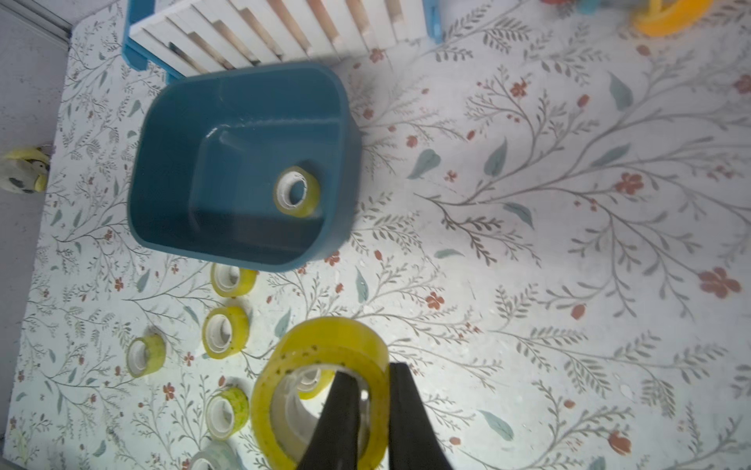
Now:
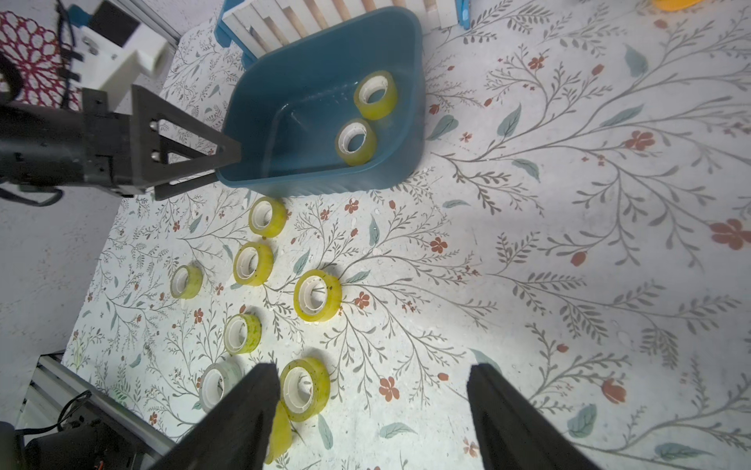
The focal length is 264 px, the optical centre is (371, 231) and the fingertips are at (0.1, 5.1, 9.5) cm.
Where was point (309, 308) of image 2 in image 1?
[302, 383]
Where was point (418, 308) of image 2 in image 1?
[421, 371]
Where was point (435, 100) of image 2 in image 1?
[411, 131]
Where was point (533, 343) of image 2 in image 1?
[541, 400]
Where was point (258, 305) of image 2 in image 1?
[240, 376]
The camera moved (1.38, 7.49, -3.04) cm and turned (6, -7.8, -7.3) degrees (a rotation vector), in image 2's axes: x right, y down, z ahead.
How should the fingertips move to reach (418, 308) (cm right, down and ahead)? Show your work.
Same point in image 1: (421, 371)
Lens distortion: small
Without the rotation = (421, 371) rotated by (-6, 7.8, 7.3) degrees = (442, 422)
Disparity in y = 422 - 308 = 114 px
Pixels from centre = 422 - 231 = 191 px
Depth = (focal length * move down - pixels from centre * move ahead) / disparity = (264 * 7.49 - 191 * (-3.04)) / 114 = (1977.36 - (-580.64)) / 114 = 2558 / 114 = 22.4 cm
Right of the camera: about 4.0 cm
Down from the camera: about 6.2 cm
From the fingertips = (right, down, depth) - fingertips = (4.0, 6.2, 22.4) - (0.1, 5.1, 9.5) = (3.9, 1.1, 12.9) cm
Between the fingers? no
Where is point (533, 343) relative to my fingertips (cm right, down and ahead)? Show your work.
Same point in image 1: (541, 400)
Lens distortion: small
Without the rotation = (541, 400) rotated by (-6, 7.8, 7.3) degrees = (585, 491)
Disparity in y = 491 - 343 = 148 px
Pixels from centre = 491 - 231 = 260 px
Depth = (focal length * move down - pixels from centre * move ahead) / disparity = (264 * 7.49 - 260 * (-3.04)) / 148 = (1977.36 - (-790.4)) / 148 = 2767.76 / 148 = 18.7 cm
Right of the camera: about 11.5 cm
Down from the camera: about 7.4 cm
From the fingertips = (right, down, depth) - fingertips = (11.5, 7.4, 18.7) - (0.1, 5.1, 9.5) = (11.4, 2.3, 9.2) cm
Between the fingers? no
